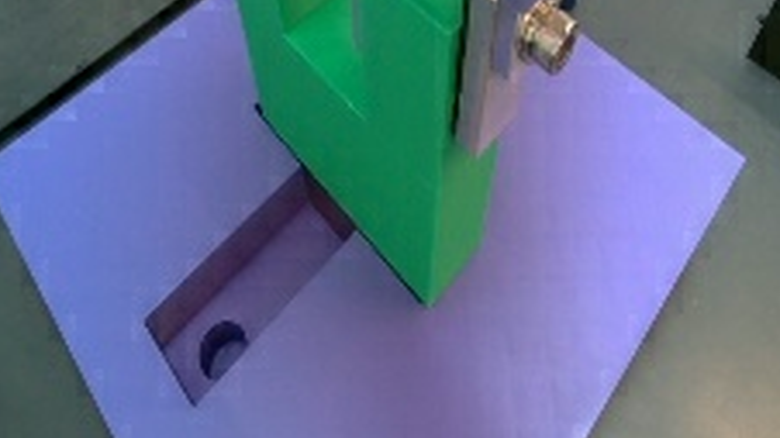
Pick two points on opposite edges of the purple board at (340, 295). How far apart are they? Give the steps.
Actual size ≈ 23.9 cm
Opposite edges: (45, 124), (585, 437)
Size in pixels = sqrt((585 - 45)^2 + (437 - 124)^2) = 624 px
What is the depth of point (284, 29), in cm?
18.7
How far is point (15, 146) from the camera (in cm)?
23.1
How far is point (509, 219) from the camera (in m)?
0.212
